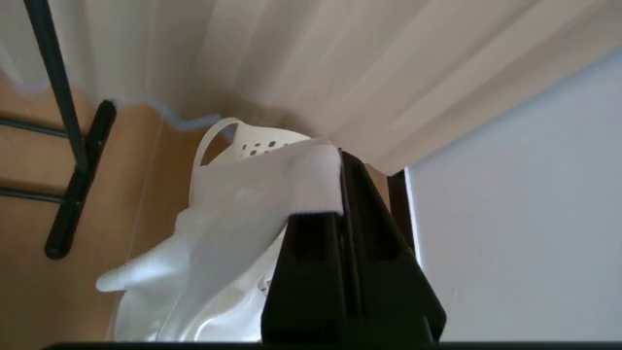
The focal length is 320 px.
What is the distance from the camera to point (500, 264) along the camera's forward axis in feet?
2.600

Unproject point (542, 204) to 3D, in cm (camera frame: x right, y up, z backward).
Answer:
(53.8, -6.0, -73.1)

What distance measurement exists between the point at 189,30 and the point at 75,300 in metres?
0.610

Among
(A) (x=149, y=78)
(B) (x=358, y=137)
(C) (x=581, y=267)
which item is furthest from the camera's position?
(B) (x=358, y=137)

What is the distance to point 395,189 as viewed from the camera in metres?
1.190

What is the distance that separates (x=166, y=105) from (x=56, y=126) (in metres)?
0.261

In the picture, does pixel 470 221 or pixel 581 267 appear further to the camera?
pixel 470 221

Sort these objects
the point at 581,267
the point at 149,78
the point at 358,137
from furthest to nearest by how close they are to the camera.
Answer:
1. the point at 358,137
2. the point at 149,78
3. the point at 581,267

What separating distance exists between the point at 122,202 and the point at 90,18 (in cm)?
40.4

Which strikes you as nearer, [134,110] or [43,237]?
[43,237]

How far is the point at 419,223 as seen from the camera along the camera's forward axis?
1.064 m

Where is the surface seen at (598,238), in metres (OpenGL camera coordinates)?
(0.572, -0.119, -0.628)

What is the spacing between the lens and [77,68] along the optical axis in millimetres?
792

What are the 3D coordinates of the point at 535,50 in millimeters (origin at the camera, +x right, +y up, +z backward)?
(495, 282, -690)

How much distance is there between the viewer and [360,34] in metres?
0.669

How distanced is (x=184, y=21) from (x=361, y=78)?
421 millimetres

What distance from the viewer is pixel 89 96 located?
2.725 ft

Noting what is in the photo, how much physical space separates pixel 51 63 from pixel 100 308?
498mm

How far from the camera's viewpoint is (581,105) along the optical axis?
0.697 metres

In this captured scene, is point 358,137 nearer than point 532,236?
No

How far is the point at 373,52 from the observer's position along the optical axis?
71.3 cm

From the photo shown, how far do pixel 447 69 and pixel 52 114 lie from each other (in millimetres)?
965

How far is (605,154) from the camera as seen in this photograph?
2.109 feet
